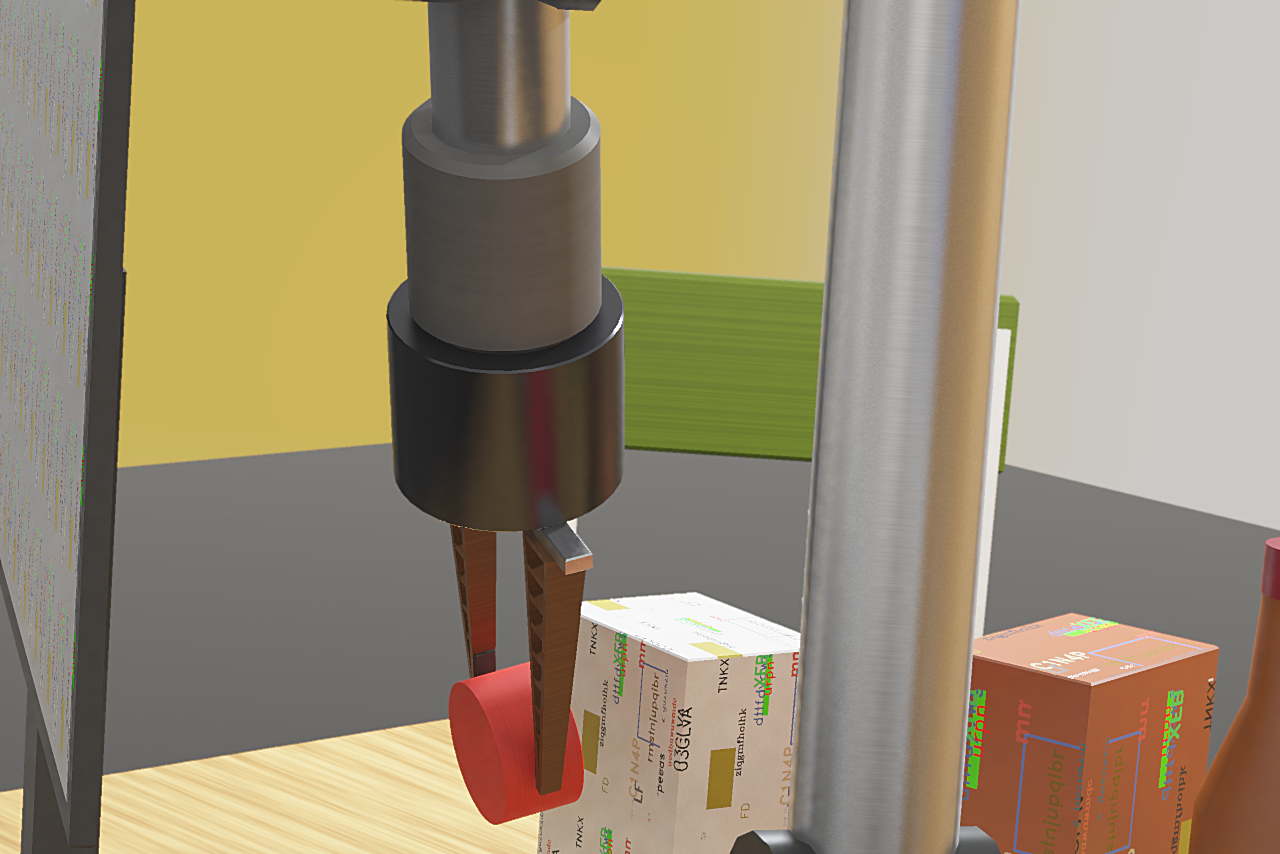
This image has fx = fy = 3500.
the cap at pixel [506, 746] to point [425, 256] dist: 0.6 feet.
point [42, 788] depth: 4.3 feet.
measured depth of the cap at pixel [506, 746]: 3.8 feet.
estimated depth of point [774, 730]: 4.2 feet.
